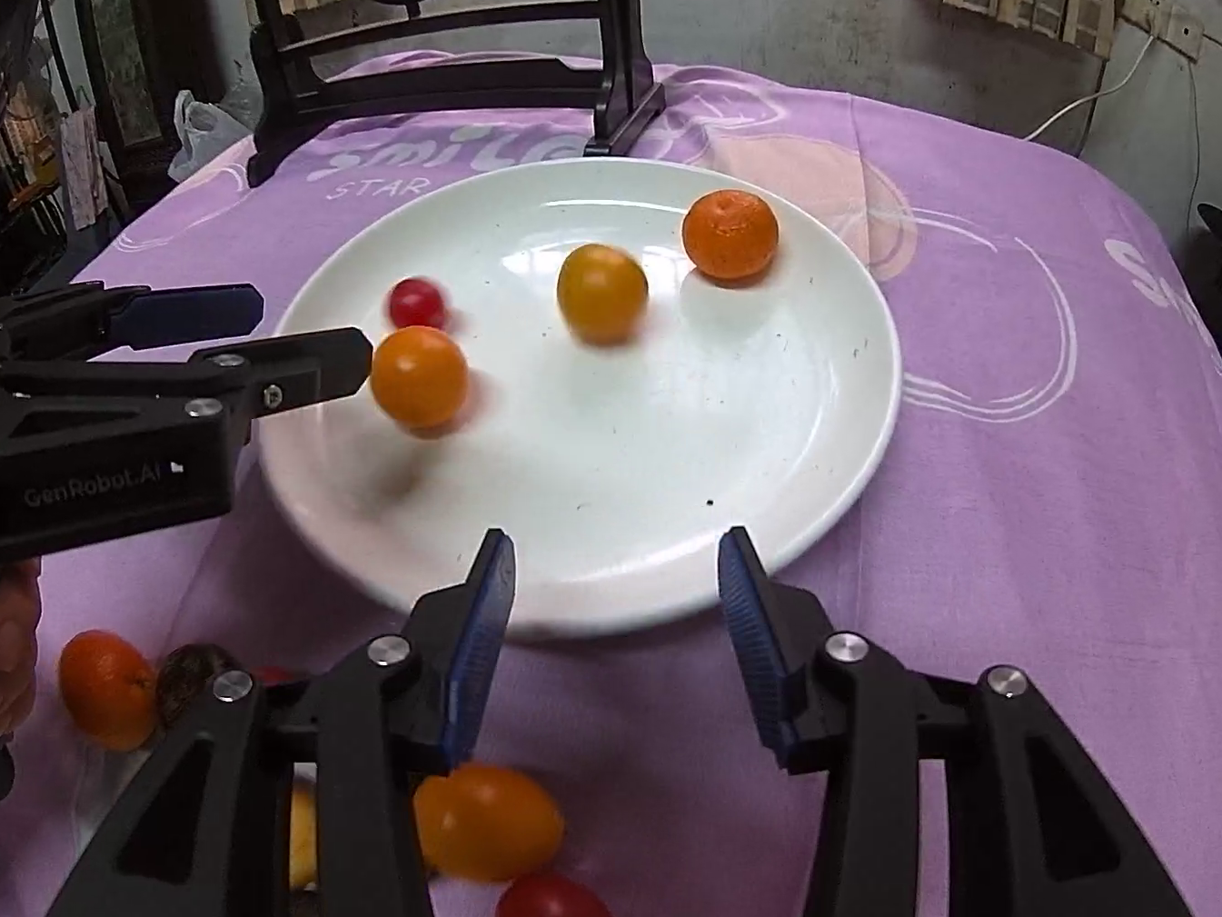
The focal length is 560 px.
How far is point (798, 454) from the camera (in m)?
0.186
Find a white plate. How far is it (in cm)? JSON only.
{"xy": [819, 444], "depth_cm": 18.4}
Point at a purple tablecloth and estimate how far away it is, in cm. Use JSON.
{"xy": [1036, 535], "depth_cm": 15.7}
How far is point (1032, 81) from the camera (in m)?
0.631
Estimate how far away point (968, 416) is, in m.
0.192
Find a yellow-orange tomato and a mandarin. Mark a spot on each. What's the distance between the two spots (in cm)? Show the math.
Yellow-orange tomato: at (601, 292), depth: about 21.8 cm
Mandarin: at (730, 234), depth: about 23.3 cm
Gap across the image: about 6.3 cm
Depth gap = 23.3 - 21.8 = 1.5 cm
Distance = sqrt(gap across the image^2 + depth gap^2) = sqrt(6.3^2 + 1.5^2) = 6.5 cm
